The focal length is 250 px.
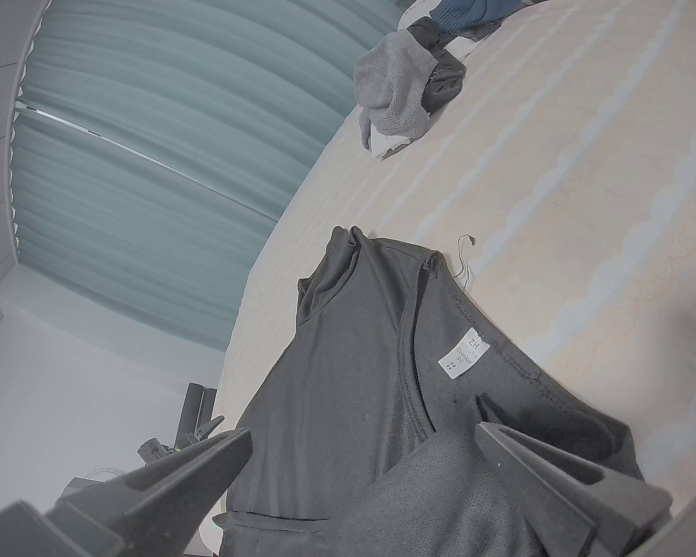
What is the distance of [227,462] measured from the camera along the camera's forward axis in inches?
2.62

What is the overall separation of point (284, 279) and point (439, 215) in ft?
1.530

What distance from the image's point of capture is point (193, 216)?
61.41 inches

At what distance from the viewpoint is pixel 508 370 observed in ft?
0.373

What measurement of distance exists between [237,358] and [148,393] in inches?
72.42

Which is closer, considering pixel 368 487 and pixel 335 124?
pixel 368 487

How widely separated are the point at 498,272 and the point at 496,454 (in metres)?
0.117

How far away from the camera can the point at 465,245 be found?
7.18 inches

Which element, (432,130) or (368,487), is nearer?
(368,487)

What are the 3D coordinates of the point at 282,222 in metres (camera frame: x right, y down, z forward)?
(-0.321, -0.278, 1.200)

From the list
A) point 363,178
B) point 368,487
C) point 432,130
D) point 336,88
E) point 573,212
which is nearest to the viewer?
point 573,212

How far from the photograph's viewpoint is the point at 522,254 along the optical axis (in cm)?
13.8

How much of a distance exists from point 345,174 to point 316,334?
0.408 meters

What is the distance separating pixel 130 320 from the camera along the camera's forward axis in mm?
1929

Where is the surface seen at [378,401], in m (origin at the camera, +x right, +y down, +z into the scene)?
(0.024, 0.097, 0.180)

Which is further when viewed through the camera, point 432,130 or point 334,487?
point 432,130

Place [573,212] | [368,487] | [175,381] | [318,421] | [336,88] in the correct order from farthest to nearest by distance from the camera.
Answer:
[175,381], [336,88], [318,421], [368,487], [573,212]

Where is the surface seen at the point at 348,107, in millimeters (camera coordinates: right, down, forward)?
(-5, -994, 1297)

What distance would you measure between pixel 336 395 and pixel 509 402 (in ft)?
0.544

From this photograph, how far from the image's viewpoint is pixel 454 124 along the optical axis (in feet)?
0.875

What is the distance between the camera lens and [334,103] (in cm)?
127.5

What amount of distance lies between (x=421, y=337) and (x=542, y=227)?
0.114m

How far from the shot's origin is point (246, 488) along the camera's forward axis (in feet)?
1.021
